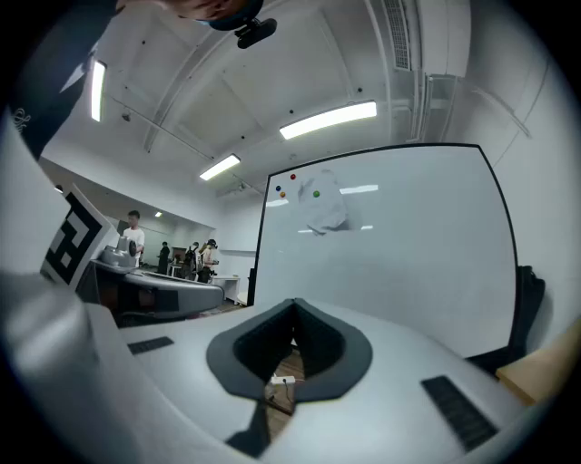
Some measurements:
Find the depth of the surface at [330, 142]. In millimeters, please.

It's about 2121 millimeters away.

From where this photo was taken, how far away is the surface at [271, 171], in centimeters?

Close to 303.3 centimeters.

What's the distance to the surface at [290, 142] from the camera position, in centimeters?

Maybe 223.9 centimeters.

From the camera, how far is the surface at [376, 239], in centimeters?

It's roughly 46.5 centimeters from the lens.

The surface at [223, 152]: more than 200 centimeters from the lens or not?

Yes

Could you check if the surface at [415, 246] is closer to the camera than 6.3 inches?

No

